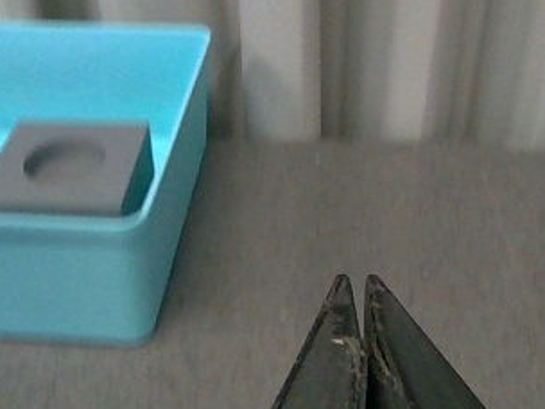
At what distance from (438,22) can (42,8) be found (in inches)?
12.65

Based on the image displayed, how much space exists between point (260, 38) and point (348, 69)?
0.088 meters

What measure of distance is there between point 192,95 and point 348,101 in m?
0.189

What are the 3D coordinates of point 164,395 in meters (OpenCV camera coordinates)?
(-0.060, 0.105, 0.408)

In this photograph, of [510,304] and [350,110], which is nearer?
[510,304]

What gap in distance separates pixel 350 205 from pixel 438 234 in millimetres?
68

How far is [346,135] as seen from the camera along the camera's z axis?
646 millimetres

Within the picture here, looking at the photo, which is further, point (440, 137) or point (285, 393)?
point (440, 137)

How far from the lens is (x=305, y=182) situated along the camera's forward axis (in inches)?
22.18

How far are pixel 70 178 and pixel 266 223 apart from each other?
0.148 metres

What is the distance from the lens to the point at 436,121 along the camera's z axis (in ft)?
2.019

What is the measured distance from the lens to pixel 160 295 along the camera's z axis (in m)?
0.441

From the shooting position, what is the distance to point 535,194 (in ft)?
1.797

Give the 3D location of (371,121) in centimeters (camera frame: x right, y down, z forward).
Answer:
(8.8, -7.5, 63.1)

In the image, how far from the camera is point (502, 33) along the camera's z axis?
0.582m

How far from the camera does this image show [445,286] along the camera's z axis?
47.2 cm

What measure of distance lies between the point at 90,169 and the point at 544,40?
37.2 centimetres

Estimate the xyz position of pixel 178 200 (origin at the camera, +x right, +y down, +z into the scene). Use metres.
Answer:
(-0.062, -0.004, 0.472)

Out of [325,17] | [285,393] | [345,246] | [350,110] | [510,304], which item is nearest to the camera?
[285,393]

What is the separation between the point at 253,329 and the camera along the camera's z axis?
17.48 inches

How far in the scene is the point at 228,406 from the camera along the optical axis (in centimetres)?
40.2

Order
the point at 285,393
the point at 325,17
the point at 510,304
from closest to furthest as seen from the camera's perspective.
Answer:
the point at 285,393
the point at 510,304
the point at 325,17

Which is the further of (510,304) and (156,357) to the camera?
(510,304)
